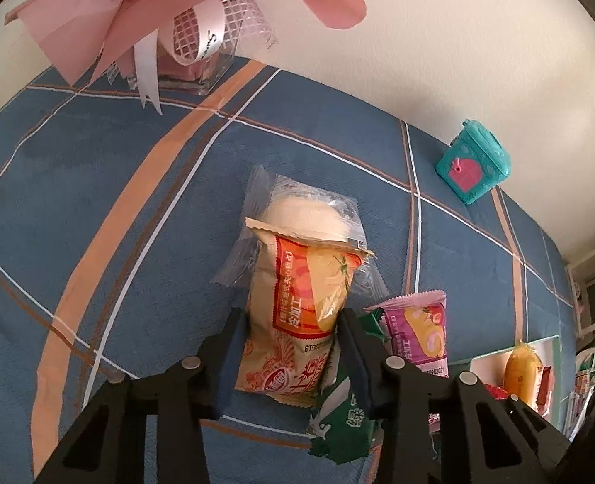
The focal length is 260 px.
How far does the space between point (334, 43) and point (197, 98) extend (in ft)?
0.64

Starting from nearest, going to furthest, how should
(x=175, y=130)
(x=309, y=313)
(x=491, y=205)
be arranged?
(x=309, y=313) < (x=175, y=130) < (x=491, y=205)

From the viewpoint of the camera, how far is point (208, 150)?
0.19m

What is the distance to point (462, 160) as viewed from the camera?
25.2cm

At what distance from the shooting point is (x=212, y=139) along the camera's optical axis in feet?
0.66

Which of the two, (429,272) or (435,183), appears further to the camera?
(435,183)

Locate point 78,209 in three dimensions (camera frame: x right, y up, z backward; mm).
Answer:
(-163, 26, -137)

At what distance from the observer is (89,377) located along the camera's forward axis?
0.10 m

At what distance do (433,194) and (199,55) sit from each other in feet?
0.86

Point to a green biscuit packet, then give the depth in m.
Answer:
(341,421), 0.094 m

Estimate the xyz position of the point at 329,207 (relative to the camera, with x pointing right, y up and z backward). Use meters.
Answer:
(0.018, 0.020, -0.146)

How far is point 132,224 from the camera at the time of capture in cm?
14.8

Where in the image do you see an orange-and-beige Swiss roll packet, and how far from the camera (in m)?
(291,292), 0.097 m

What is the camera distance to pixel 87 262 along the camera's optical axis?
125mm

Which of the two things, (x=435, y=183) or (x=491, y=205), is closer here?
(x=435, y=183)

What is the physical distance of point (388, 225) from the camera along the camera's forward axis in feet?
0.69

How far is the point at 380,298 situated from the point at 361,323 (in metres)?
0.06

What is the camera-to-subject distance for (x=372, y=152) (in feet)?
0.83

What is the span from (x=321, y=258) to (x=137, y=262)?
0.12 m

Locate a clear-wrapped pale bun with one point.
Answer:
[308,213]
